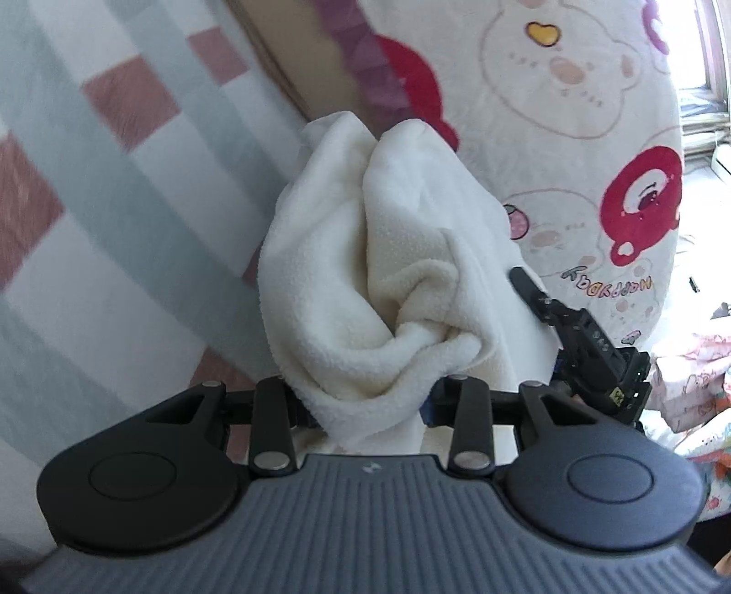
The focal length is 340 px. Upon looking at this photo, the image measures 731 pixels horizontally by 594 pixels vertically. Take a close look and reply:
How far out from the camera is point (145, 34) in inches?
7.04

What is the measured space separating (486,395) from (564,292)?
599mm

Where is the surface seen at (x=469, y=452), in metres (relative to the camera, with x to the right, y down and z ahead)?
(0.021, 0.035, 0.064)

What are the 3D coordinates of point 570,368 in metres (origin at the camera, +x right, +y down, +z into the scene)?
(0.179, 0.073, 0.262)

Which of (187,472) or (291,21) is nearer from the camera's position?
(187,472)

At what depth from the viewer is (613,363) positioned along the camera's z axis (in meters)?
0.233

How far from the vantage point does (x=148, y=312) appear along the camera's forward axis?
181 millimetres

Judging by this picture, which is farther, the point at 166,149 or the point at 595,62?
the point at 595,62

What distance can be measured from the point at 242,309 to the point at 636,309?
2.572ft

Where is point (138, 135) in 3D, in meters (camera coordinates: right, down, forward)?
(-0.163, -0.107, 0.184)

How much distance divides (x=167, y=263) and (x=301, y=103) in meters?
0.291

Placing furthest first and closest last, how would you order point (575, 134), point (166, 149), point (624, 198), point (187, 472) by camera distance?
1. point (624, 198)
2. point (575, 134)
3. point (166, 149)
4. point (187, 472)

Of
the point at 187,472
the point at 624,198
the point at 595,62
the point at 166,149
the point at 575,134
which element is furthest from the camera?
the point at 624,198

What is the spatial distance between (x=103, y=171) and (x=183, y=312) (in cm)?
11.0

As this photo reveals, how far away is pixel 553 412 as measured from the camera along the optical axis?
0.270ft

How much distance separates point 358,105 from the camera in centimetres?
39.1

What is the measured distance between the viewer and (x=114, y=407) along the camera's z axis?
5.67 inches

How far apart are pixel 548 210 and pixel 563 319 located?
0.925 ft

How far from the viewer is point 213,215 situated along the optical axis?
0.805 feet

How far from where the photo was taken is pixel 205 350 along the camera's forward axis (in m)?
0.215

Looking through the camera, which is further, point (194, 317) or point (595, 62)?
point (595, 62)

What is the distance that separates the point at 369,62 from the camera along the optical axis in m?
0.342

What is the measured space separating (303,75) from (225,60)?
120mm
